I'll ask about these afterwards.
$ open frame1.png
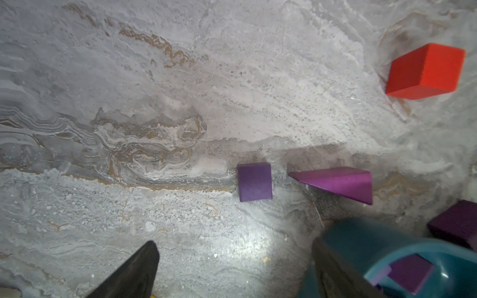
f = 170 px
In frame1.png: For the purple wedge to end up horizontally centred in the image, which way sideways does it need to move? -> Left
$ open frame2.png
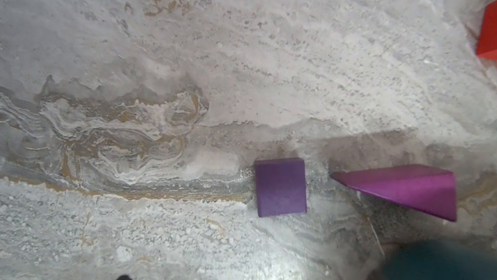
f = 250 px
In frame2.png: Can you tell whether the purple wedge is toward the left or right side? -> Right
